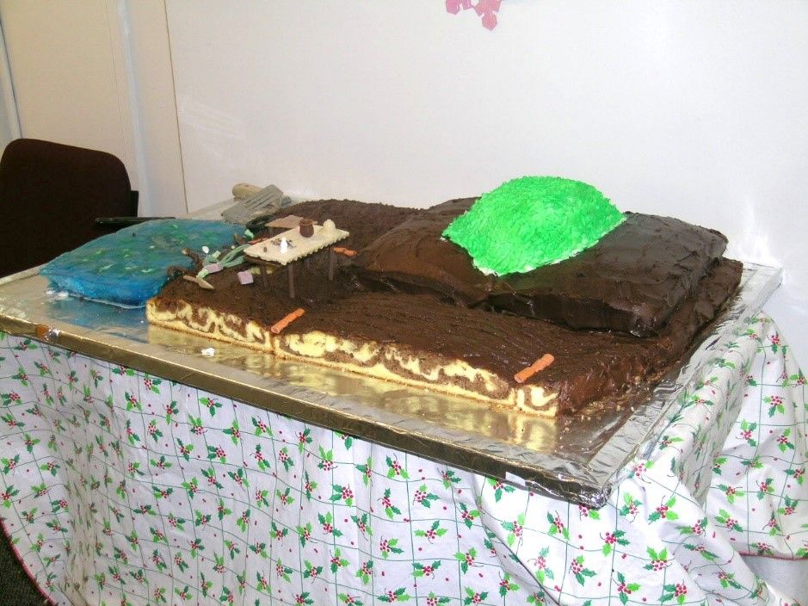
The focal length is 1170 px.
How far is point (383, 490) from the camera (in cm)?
147.5
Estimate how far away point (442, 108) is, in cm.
205.7
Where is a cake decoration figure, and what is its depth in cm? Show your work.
Position in the image: (533, 223)
Endpoints: (445, 237), (615, 207)
Span in pixels = √((615 - 445)² + (237 - 207)²) = 173 px
True span ≈ 24.6 cm
Distance = focal length × true span / span in pixels = 1170 × 24.6 / 173 = 166.4 cm
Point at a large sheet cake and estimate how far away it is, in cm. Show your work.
Position in the image: (473, 311)
Endpoints: (151, 306), (718, 306)
Span in pixels = 718 - 151 = 567 px
True span ≈ 77.0 cm
Distance = focal length × true span / span in pixels = 1170 × 77.0 / 567 = 158.9 cm
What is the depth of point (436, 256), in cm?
167.0
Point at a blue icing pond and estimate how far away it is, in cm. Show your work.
Position in the image: (134, 258)
Endpoints: (52, 284), (241, 227)
Span in pixels = √((241 - 52)² + (284 - 227)²) = 197 px
True span ≈ 30.6 cm
Distance = focal length × true span / span in pixels = 1170 × 30.6 / 197 = 181.7 cm
